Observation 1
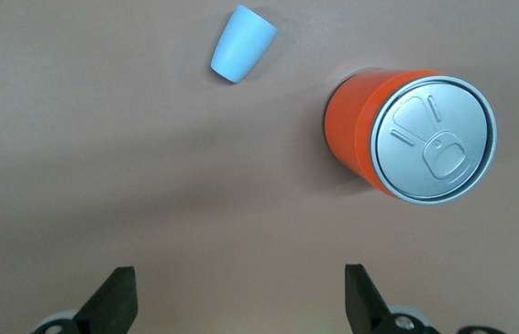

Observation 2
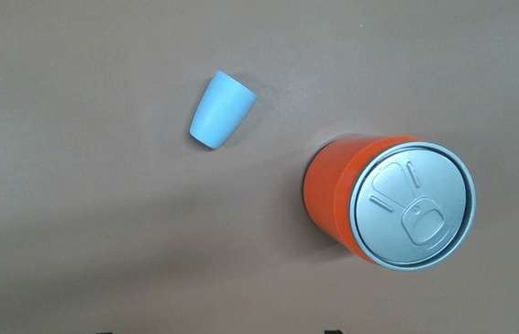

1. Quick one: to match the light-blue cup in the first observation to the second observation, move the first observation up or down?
Down.
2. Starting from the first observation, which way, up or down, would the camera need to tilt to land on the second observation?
Up.
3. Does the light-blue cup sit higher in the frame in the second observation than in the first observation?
No.
